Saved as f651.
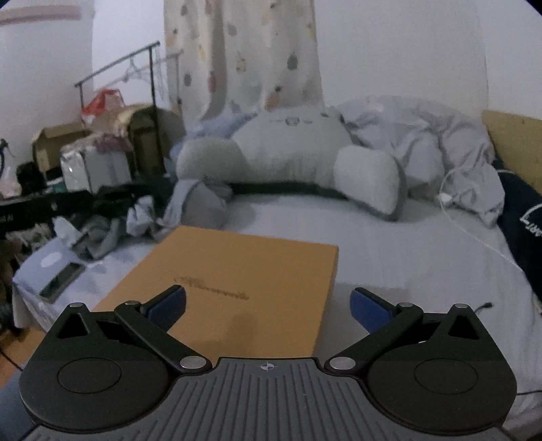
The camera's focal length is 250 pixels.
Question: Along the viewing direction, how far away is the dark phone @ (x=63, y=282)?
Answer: 49.6 cm.

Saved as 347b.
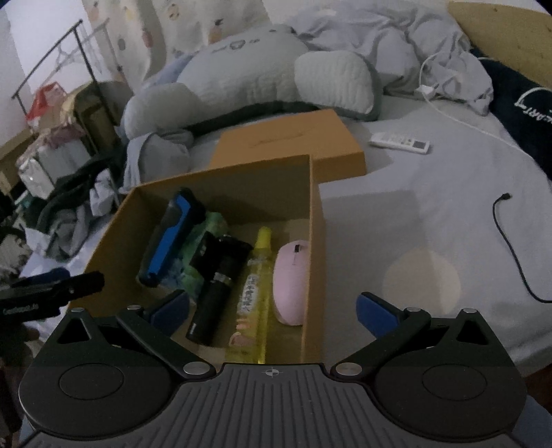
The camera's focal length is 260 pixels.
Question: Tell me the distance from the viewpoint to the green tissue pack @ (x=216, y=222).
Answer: 37.8 cm.

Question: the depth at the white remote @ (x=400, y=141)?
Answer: 47.7 cm.

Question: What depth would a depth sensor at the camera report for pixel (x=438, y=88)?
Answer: 63.0 cm.

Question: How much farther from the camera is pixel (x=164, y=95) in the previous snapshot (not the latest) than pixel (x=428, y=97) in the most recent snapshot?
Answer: 97.6 cm.

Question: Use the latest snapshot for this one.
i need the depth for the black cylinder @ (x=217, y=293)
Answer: 32.0 cm.

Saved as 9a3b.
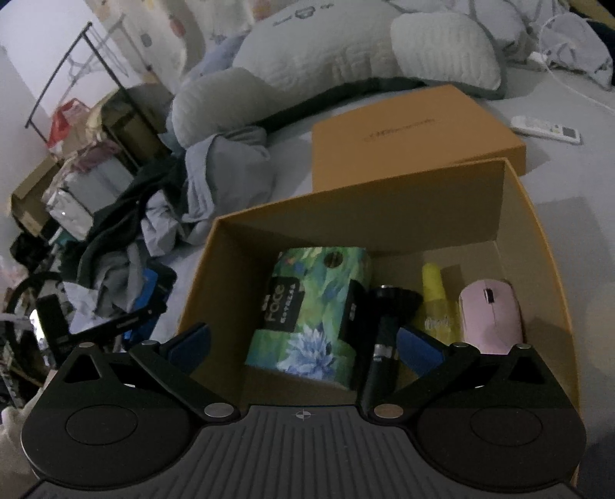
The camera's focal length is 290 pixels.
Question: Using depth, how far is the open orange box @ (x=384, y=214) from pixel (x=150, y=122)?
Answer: 160.7 cm.

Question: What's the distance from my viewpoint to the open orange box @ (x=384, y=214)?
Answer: 26.8 cm.

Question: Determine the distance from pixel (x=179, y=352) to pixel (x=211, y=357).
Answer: 17.9 cm.

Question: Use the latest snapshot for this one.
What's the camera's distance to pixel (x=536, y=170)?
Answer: 29.5 cm.

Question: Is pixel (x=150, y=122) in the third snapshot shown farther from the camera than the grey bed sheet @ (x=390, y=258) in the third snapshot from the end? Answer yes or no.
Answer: Yes.

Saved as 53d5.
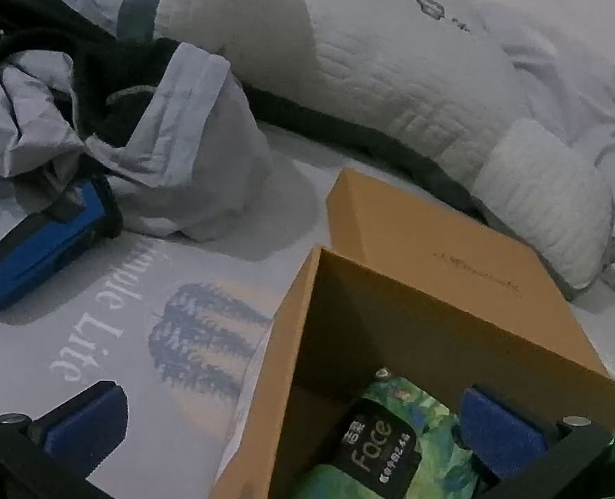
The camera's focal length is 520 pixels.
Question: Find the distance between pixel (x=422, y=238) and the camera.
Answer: 54.2 cm.

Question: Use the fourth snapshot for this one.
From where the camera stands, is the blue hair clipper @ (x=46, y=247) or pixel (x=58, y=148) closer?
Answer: The blue hair clipper @ (x=46, y=247).

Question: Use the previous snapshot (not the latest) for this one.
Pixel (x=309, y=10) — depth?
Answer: 51.6 cm.

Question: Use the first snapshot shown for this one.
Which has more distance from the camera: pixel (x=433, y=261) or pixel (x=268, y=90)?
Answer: Pixel (x=268, y=90).

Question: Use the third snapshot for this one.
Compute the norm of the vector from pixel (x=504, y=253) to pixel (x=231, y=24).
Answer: 146.6 cm.

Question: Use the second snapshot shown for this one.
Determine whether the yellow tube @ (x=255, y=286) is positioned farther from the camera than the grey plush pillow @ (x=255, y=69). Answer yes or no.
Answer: No.

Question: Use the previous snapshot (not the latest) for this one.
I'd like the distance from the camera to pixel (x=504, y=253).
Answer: 24.5 cm.

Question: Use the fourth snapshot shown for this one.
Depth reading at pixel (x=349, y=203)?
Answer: 54.7 cm.

